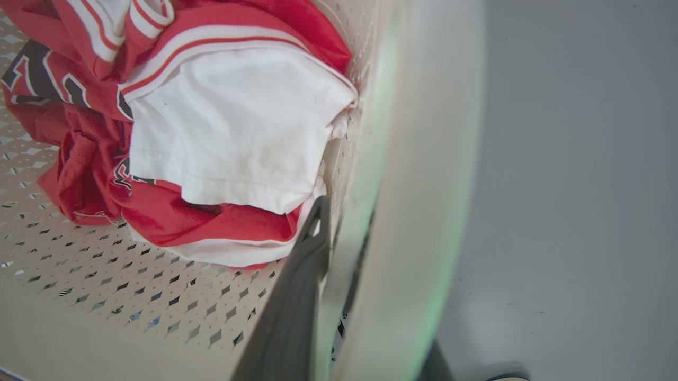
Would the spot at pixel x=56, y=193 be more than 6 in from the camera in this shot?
yes

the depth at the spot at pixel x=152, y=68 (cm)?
16.0 cm

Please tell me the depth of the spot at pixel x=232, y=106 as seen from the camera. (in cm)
16.0 cm

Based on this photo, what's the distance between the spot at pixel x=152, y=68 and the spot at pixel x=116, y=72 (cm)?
2.8 cm

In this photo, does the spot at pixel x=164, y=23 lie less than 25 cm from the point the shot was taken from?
yes

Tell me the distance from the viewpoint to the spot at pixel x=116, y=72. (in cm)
16.4 cm

